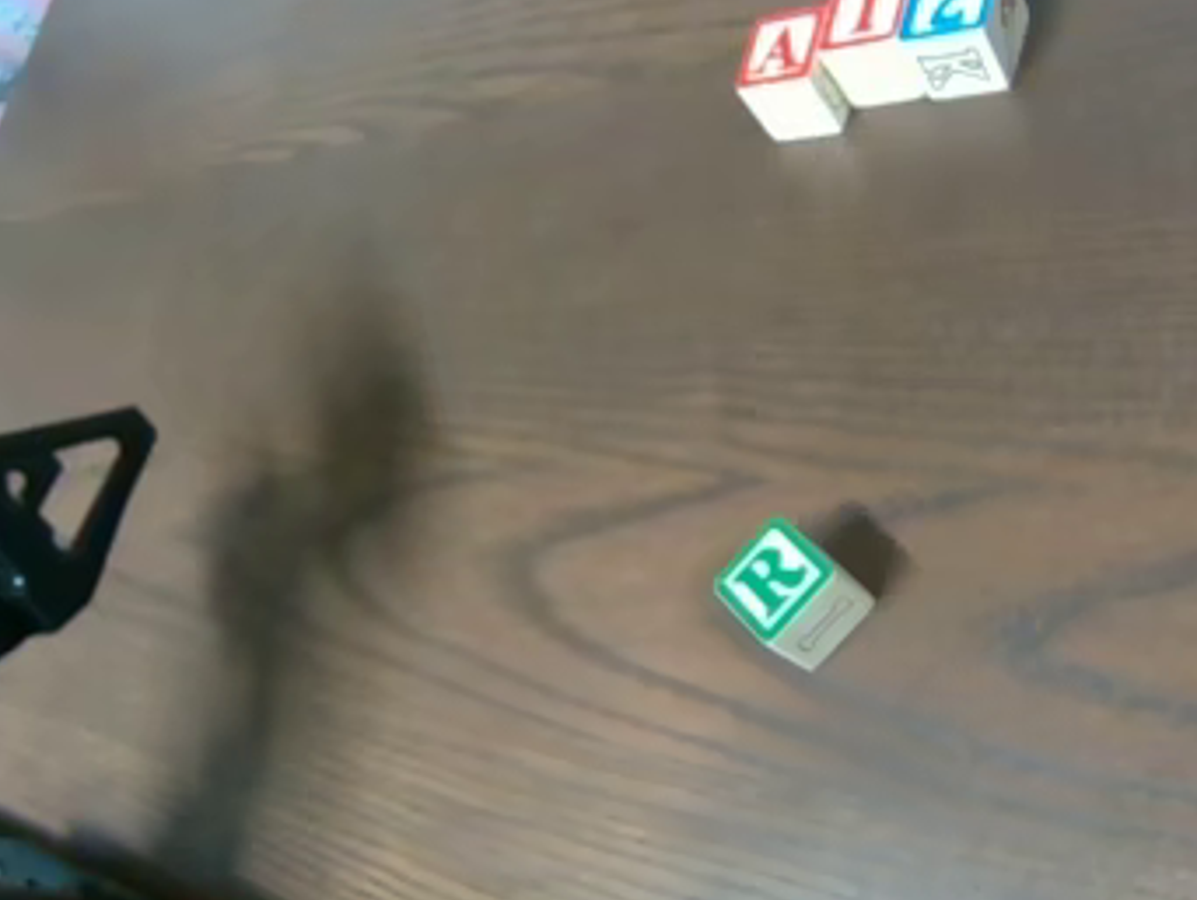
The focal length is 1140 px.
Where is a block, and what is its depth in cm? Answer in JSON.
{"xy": [796, 597], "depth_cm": 32.5}
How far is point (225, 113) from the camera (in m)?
0.679
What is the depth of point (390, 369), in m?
0.512
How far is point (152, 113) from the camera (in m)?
0.741
